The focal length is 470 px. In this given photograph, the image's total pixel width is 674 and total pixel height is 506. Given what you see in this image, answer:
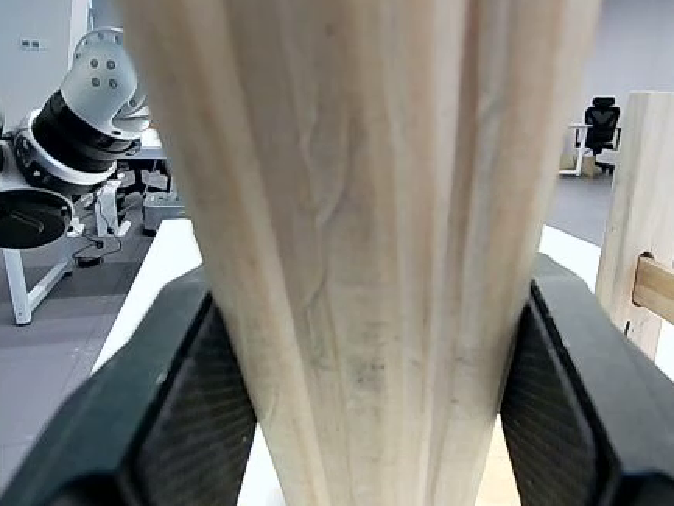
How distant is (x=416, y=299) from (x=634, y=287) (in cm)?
26.8

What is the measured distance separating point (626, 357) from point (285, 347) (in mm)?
44

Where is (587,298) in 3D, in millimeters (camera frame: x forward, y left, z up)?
(66, -36, -6)

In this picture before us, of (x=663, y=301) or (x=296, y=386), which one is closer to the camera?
(x=296, y=386)

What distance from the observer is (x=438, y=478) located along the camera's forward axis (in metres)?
0.085

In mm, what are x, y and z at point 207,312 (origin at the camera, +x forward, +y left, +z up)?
(68, 18, -8)

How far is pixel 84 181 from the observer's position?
0.408m

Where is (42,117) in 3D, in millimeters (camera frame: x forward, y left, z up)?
(375, 227, 105)

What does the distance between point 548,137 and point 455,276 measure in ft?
0.067

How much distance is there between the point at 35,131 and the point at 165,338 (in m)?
0.401

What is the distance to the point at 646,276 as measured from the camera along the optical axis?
0.264m

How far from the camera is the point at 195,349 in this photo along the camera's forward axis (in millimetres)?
62

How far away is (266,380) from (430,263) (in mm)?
32

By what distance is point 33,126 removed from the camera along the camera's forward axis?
384 millimetres

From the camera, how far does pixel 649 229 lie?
0.874 feet

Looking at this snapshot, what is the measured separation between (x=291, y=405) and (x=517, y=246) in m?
0.042

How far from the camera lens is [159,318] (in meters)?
0.067

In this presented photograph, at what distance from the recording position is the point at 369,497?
0.086m

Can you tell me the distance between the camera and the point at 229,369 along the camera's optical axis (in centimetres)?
7.2

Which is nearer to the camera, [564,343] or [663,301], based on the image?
[564,343]

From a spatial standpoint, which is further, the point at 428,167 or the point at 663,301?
the point at 663,301
